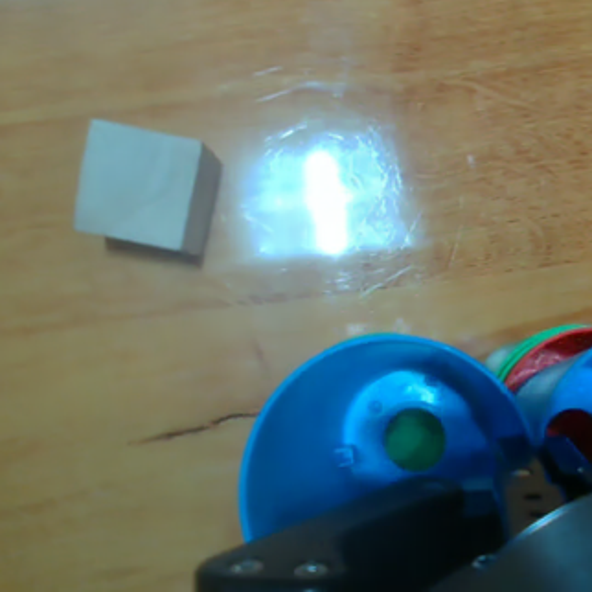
1. What would you say the width of the wooden cube is?
60 mm
